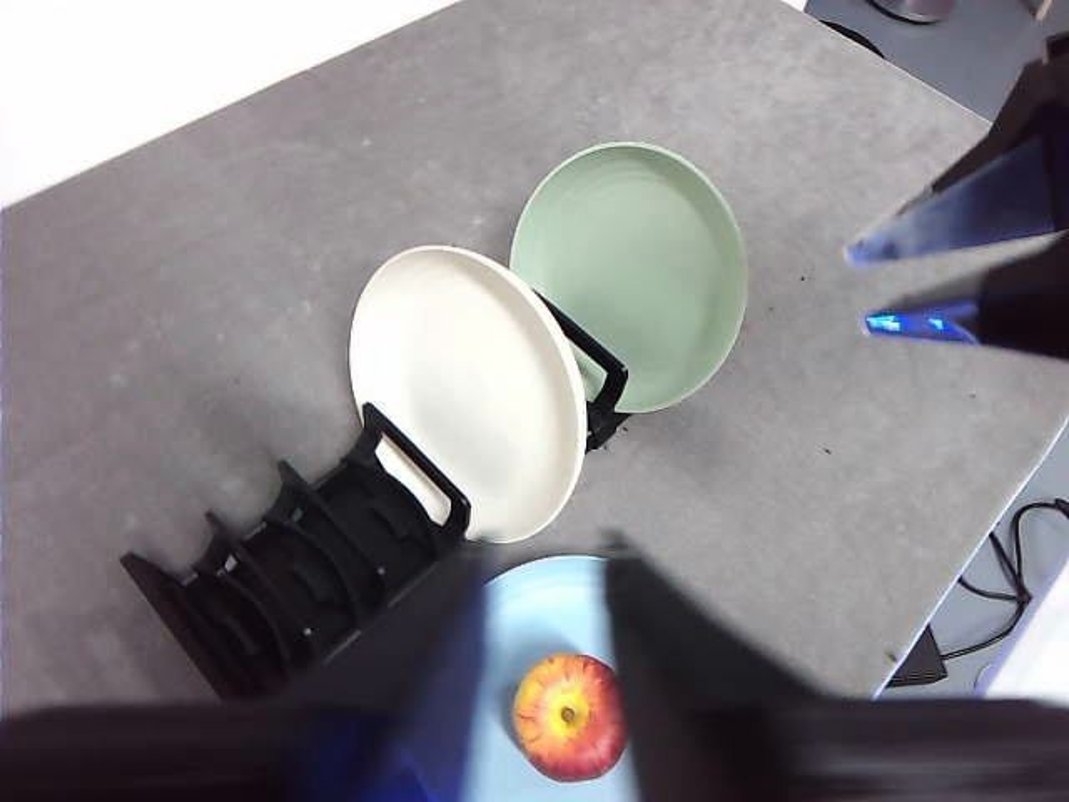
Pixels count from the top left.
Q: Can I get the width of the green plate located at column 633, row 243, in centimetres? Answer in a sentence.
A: The true width of the green plate located at column 633, row 243 is 18.9cm.
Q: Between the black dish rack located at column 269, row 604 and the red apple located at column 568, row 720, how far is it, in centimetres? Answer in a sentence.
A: The direct distance between the red apple located at column 568, row 720 and the black dish rack located at column 269, row 604 works out to 20.8cm.
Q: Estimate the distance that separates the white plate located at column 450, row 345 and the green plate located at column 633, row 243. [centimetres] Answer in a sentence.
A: As the crow flies, the white plate located at column 450, row 345 to the green plate located at column 633, row 243 is 16.8cm.
